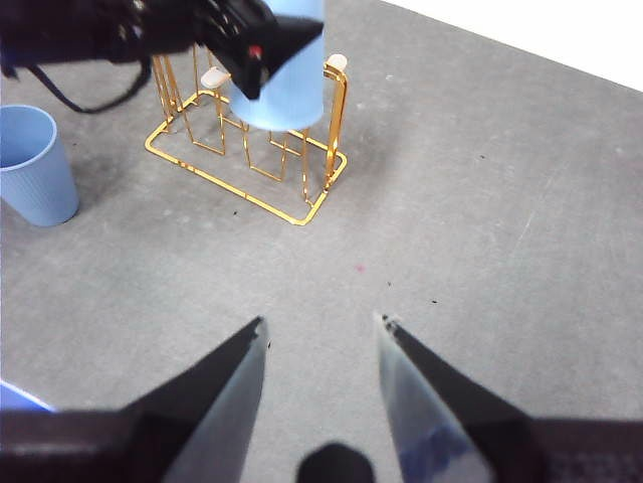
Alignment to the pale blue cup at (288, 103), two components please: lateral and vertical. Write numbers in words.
Left three centimetres, then up four centimetres
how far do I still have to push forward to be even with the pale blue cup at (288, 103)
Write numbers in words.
Twenty-eight centimetres
